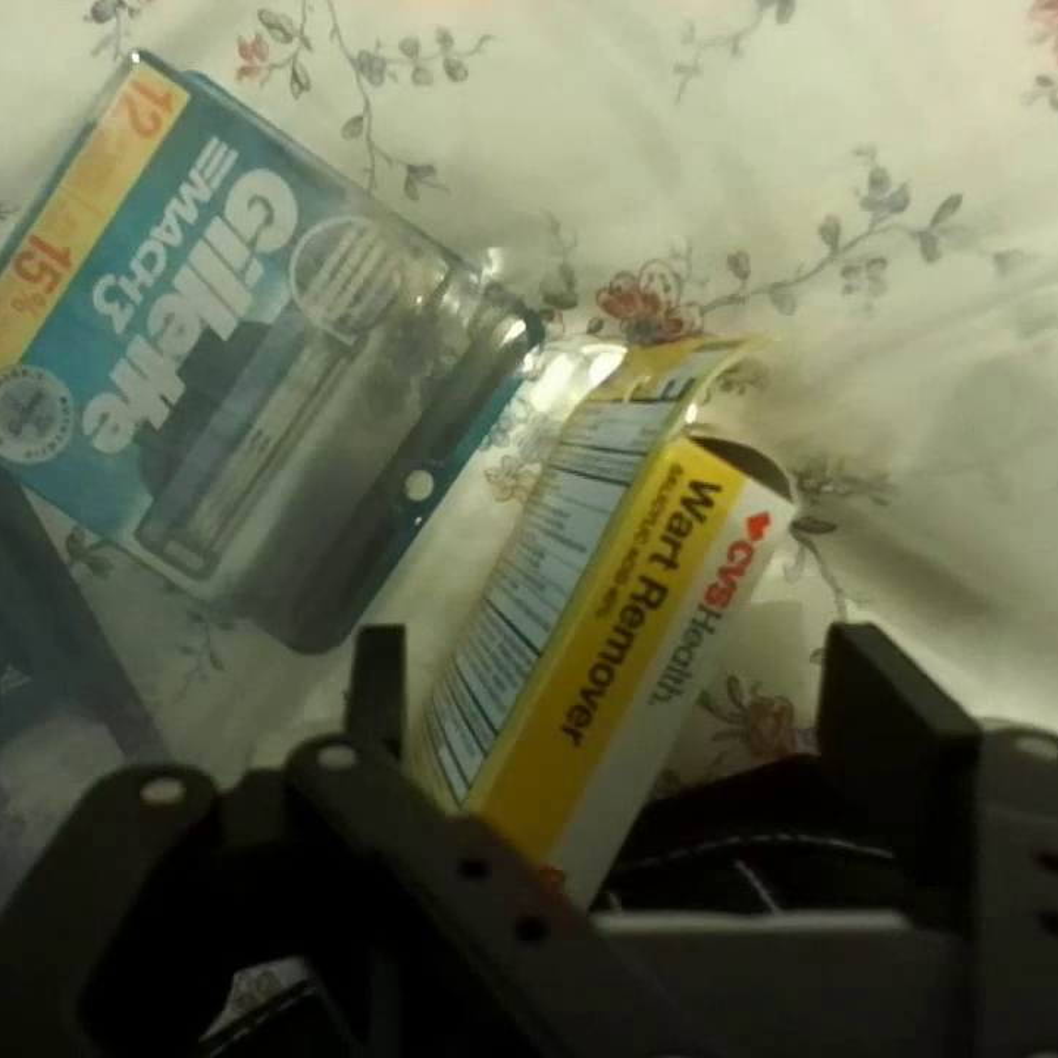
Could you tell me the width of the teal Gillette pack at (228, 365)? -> around 0.111 metres
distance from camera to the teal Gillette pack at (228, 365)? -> around 0.227 metres
